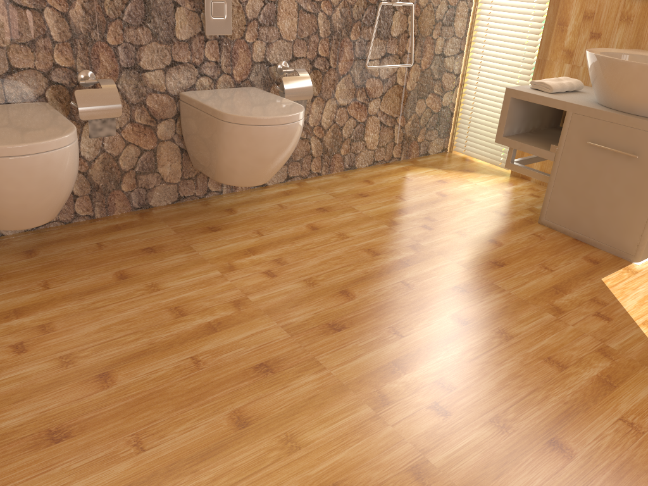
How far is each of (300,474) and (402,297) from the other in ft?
2.79

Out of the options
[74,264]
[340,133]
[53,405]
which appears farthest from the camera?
[340,133]

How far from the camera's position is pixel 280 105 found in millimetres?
2249

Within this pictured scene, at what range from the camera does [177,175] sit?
2.50 m

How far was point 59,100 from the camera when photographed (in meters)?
2.08

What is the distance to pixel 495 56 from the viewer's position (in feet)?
10.5

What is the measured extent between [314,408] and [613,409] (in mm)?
816

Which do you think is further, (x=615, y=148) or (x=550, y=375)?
(x=615, y=148)

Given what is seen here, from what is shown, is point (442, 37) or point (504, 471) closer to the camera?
point (504, 471)

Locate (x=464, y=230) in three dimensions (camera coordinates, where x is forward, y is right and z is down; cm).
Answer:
(253, 63, -6)

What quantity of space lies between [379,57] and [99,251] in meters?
1.72

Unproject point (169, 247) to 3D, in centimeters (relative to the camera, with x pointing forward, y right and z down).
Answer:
(219, -60, 2)

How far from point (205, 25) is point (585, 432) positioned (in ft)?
6.52

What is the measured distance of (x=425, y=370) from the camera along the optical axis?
162cm

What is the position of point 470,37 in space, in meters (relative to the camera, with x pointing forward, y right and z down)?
(3.30, 0.86, -1.21)

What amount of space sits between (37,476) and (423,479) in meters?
0.85

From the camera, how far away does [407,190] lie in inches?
116

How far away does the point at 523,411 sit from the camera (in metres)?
1.49

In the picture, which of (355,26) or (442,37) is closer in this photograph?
(355,26)

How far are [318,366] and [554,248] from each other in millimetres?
1343

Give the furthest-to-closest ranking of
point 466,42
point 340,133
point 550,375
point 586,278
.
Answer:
point 466,42 > point 340,133 > point 586,278 > point 550,375

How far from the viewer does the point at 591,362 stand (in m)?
1.71

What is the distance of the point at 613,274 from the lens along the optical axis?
7.35 feet
